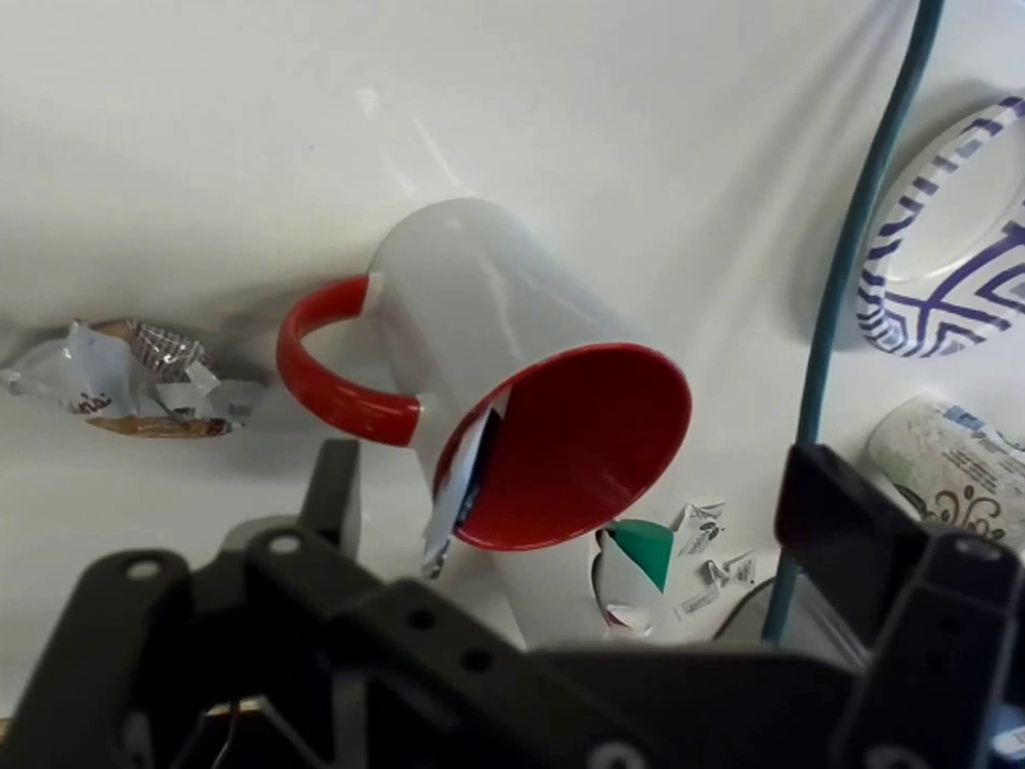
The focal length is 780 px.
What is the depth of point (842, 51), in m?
0.319
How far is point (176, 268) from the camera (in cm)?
28.8
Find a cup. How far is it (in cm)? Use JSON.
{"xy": [495, 327], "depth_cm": 23.6}
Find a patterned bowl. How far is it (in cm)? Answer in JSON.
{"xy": [984, 225], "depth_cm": 41.3}
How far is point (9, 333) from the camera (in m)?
0.284
